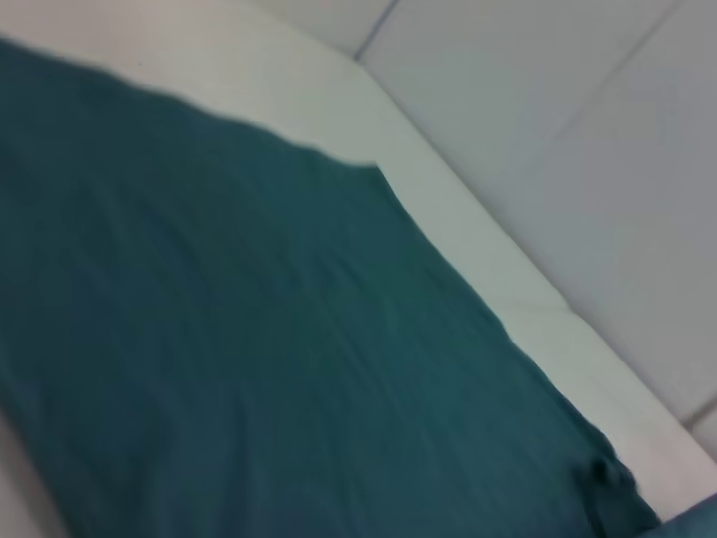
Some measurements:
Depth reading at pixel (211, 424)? 34.2 centimetres
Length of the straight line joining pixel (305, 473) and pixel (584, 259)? 69.6 centimetres
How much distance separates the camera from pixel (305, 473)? 35.7 centimetres
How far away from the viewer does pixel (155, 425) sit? 31.9 centimetres
